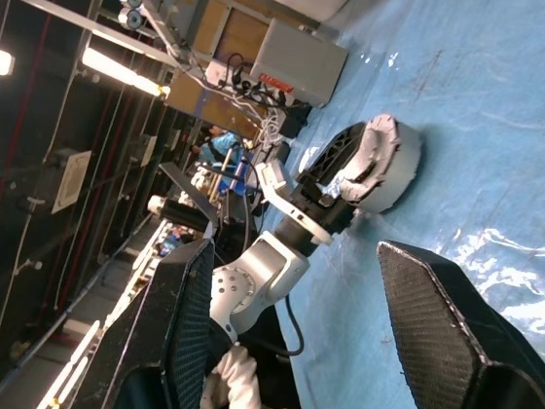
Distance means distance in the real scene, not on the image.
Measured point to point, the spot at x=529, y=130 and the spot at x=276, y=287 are 25 cm apart.
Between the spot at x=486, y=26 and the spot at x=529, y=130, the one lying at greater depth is the spot at x=486, y=26.
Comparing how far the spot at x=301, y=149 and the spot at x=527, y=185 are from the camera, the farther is the spot at x=301, y=149.
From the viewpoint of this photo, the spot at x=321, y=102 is 88 cm away.
